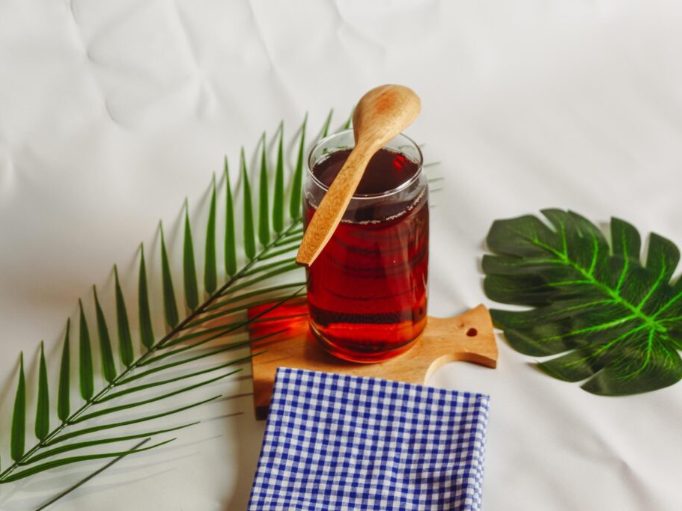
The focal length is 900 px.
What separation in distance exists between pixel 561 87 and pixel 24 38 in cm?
62

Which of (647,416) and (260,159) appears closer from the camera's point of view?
(647,416)

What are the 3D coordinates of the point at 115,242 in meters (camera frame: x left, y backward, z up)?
(0.23, -0.91, 0.01)

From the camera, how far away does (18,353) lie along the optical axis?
816 mm

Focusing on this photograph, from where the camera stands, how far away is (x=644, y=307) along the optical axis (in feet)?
2.68

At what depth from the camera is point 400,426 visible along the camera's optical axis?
70cm

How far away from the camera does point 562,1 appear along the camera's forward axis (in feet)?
3.65

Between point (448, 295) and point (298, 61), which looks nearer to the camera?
point (448, 295)

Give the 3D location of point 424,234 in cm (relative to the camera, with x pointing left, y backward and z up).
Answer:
(-7, -72, 2)

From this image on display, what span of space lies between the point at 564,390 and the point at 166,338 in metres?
0.35

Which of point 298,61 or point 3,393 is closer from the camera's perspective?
point 3,393

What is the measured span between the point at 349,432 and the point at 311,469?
43mm

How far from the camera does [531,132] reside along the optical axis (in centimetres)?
103

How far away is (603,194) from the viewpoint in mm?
950

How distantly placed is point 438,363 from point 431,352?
0.04 feet

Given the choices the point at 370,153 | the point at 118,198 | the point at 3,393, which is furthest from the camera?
the point at 118,198

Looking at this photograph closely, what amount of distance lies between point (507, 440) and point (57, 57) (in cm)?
62

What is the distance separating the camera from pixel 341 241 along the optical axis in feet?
2.26

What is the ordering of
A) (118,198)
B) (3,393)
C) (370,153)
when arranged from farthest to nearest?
(118,198)
(3,393)
(370,153)

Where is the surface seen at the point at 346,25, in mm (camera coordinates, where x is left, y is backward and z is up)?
(-6, -1061, 272)

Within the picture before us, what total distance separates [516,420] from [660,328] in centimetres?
17

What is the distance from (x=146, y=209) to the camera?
946 millimetres

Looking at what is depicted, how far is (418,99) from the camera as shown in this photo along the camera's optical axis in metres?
0.70
